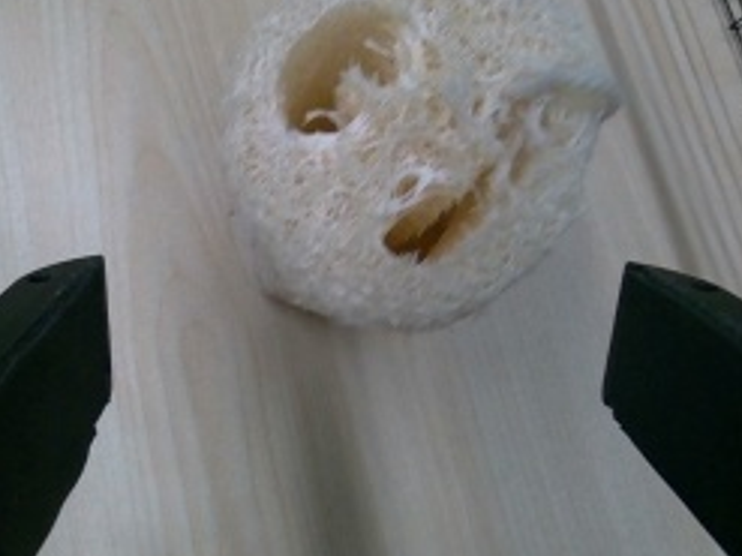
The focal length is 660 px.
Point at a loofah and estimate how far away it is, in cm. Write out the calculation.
Pixel: (425, 94)
Opposite edges: (234, 78), (579, 203)
Size in the image = √((579 − 234)² + (203 − 78)²) = 367 px
Real size ≈ 5.9 cm
Depth = focal length × real size ÷ size in the image = 660 × 5.9 ÷ 367 = 10.6 cm
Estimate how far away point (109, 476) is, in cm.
16.7
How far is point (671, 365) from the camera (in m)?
0.08
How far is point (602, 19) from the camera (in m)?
0.19
